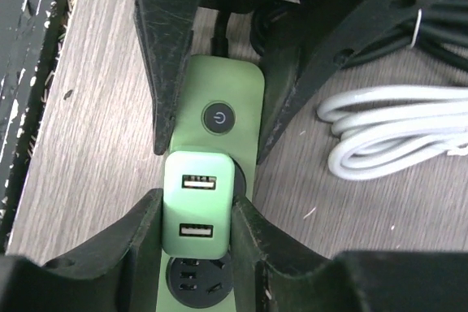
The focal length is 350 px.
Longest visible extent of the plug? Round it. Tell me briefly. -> In real life, the plug is about 4 centimetres long.
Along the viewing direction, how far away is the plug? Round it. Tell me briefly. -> The distance from the camera to the plug is 13 centimetres.
